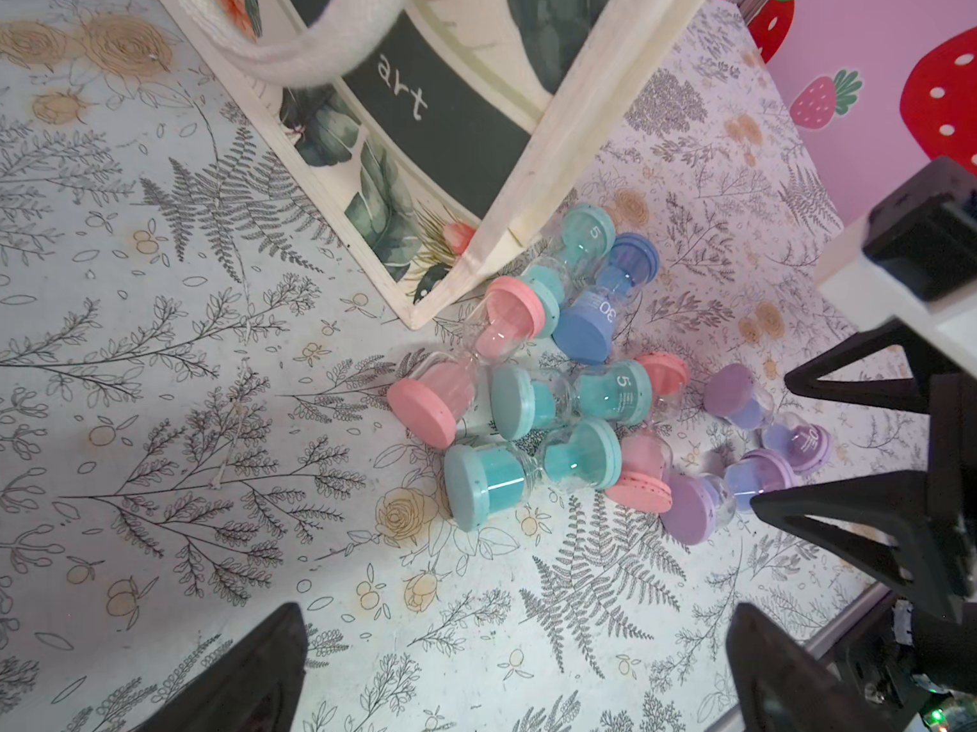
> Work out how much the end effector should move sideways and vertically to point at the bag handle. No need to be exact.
left by 61 mm / up by 113 mm
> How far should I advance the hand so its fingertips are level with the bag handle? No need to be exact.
about 103 mm
